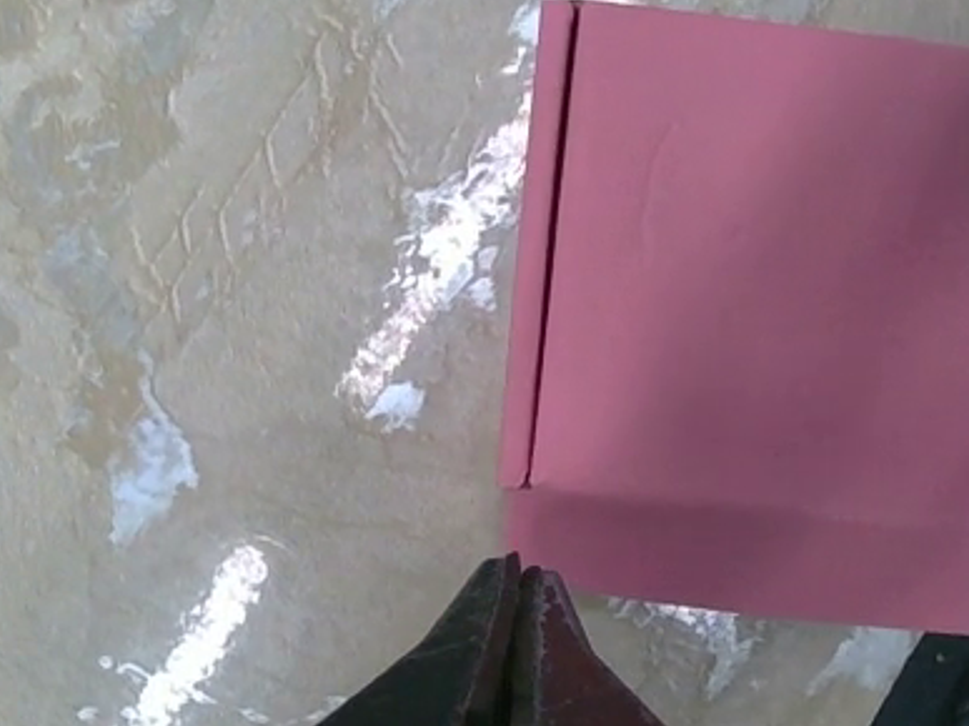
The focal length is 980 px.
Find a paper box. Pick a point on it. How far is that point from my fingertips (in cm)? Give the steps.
Where the fingertips would meet: at (520, 585), depth ≈ 14.8 cm
Paper box: at (862, 296), depth ≈ 15.9 cm
Forward = object depth − fingertip depth = 15.9 − 14.8 = 1.1 cm
Right of the fingertips ≈ 5.5 cm
Down from the fingertips ≈ -4.5 cm
Total distance = √(forward² + right² + down²) = √(1.1² + 5.5² + (-4.5)²) = 7.2 cm
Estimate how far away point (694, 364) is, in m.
0.158
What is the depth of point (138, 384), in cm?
18.0
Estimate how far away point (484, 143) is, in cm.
18.4
